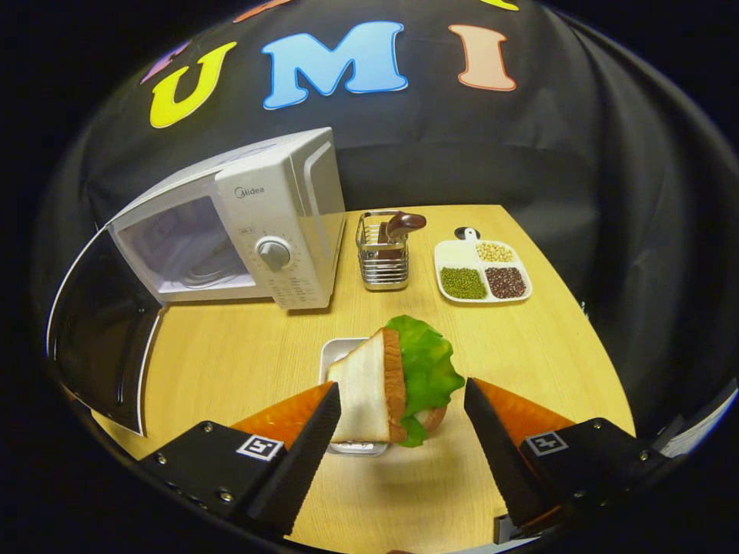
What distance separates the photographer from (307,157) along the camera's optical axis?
274mm

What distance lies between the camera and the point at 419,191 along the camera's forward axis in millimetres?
551

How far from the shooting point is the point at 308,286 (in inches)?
12.56

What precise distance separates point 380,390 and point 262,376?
8.38 inches

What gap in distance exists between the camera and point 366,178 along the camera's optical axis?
1.739 ft

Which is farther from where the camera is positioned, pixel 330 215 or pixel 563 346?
pixel 330 215

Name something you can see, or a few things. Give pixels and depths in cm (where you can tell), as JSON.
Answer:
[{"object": "wire basket", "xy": [383, 261]}, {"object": "wooden table", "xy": [252, 354], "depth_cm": 31.6}, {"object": "small white tray", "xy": [339, 354]}, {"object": "sandwich", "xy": [395, 385], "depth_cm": 15.3}]

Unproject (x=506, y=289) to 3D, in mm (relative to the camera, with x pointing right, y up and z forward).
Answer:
(206, -21, 332)

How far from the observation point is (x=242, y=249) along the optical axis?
265 mm

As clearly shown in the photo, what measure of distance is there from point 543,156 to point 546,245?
28.3 cm

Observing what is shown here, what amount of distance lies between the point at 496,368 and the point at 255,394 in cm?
31.1

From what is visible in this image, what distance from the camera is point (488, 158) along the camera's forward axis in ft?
1.586

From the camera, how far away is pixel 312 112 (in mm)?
420

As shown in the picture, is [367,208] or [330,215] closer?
[330,215]

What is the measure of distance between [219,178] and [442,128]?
1.597ft

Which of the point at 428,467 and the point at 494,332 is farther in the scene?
the point at 494,332

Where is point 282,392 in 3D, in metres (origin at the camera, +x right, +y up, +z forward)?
(-0.116, -0.164, 0.267)

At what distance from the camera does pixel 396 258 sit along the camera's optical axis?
0.338 m
